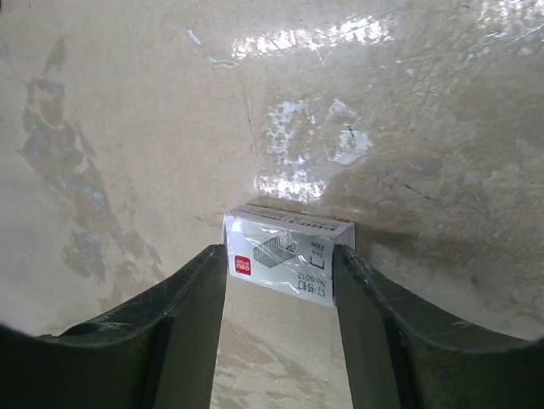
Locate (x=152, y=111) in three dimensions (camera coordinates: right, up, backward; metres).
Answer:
(-0.062, 0.048, -0.211)

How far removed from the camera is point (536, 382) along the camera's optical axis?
3.6 cm

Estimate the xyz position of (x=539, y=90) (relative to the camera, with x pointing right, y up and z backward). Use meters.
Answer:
(0.076, 0.033, -0.113)

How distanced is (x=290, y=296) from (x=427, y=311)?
114 millimetres

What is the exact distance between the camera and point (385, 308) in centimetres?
8.5

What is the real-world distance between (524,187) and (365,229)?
0.187 feet

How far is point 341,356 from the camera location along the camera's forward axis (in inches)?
7.29

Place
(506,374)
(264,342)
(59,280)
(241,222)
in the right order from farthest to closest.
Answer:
(59,280) → (264,342) → (241,222) → (506,374)

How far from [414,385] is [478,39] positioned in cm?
10.4

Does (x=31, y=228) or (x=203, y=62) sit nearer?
(x=203, y=62)

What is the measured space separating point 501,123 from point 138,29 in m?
0.168

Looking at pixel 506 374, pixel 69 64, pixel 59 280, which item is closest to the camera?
pixel 506 374

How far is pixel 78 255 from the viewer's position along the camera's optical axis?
1.003ft

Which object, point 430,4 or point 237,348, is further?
point 237,348

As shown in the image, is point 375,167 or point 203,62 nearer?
point 375,167

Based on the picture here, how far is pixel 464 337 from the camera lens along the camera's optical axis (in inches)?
2.55

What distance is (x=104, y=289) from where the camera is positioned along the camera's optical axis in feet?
0.978

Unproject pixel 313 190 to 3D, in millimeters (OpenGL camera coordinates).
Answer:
(17, 6, -168)

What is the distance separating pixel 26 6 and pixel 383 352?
0.945 feet

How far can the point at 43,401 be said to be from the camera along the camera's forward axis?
4.3cm

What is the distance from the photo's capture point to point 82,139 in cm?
25.8

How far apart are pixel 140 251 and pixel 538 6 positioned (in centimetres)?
23.0

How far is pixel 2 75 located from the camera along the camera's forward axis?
294 millimetres
